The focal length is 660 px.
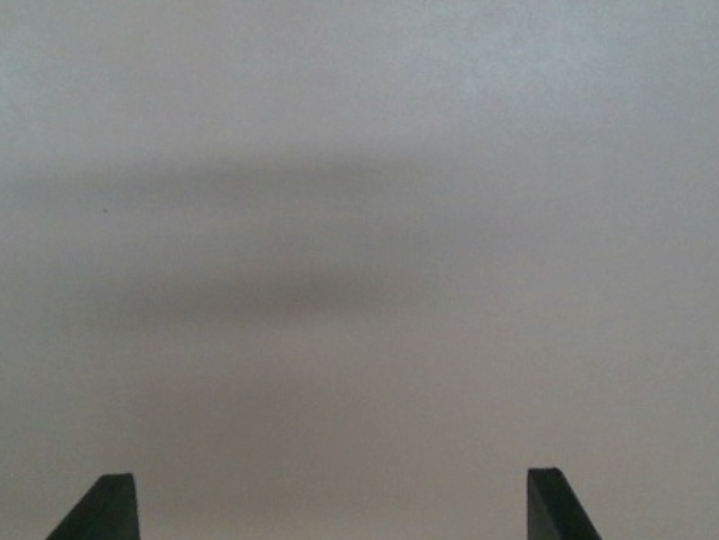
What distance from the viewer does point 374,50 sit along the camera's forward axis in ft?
1.707

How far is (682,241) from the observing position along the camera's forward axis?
0.540 meters

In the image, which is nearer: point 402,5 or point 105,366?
point 402,5

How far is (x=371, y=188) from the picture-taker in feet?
1.806

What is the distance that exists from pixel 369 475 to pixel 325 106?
33.7 cm

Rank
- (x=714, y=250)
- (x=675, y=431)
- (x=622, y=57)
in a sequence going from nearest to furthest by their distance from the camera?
(x=622, y=57), (x=714, y=250), (x=675, y=431)

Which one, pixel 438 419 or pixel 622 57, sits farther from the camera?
pixel 438 419

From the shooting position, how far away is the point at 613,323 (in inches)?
22.17

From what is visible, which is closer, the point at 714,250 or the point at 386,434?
the point at 714,250

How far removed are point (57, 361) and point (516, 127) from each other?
0.460 meters

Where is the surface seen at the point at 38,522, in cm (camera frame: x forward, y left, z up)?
(66.4, 31.4, -24.6)

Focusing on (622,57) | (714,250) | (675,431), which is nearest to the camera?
(622,57)

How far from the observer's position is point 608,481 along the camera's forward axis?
0.602 metres

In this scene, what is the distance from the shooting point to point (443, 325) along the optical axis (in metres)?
0.576

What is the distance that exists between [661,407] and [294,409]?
12.88 inches

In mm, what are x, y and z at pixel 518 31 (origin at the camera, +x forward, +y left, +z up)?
(507, -125, 188)

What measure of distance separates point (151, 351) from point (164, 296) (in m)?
0.054

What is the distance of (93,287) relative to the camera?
59.5 centimetres

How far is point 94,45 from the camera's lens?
1.766 ft

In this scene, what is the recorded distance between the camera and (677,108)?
512 mm

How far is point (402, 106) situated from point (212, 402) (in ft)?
1.035

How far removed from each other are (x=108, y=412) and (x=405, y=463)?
280 mm

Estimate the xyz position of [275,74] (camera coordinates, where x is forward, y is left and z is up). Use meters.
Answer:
(0.532, 0.068, 0.159)
